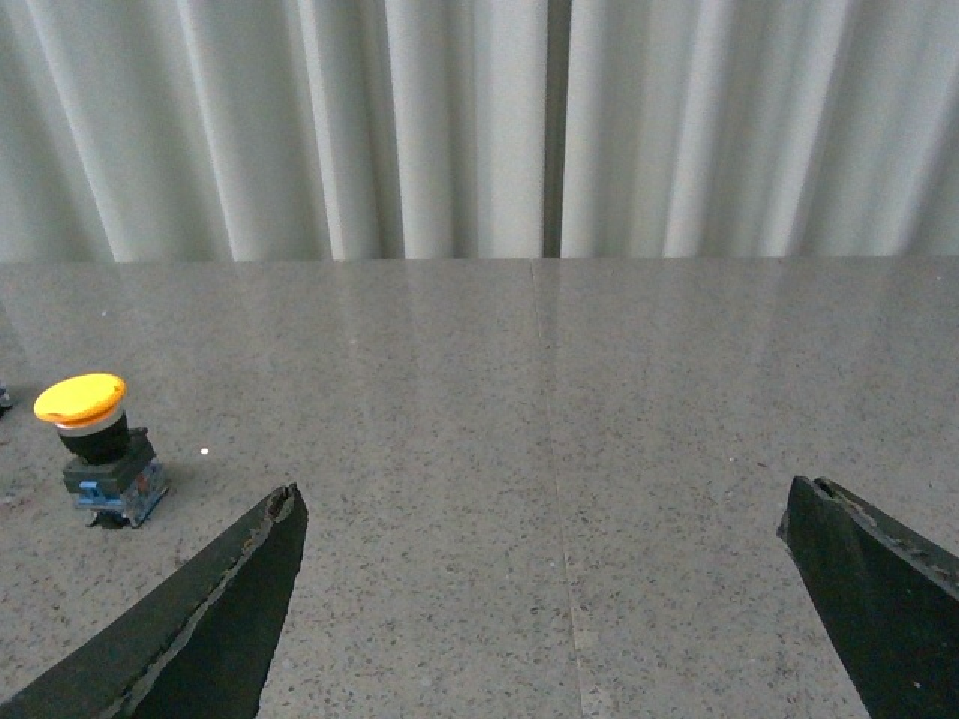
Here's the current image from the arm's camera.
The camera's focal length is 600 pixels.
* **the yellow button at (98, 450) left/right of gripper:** Left.
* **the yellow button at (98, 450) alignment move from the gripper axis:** Left by 19.8 cm, down by 11.4 cm.
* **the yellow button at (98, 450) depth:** 29.4 cm.
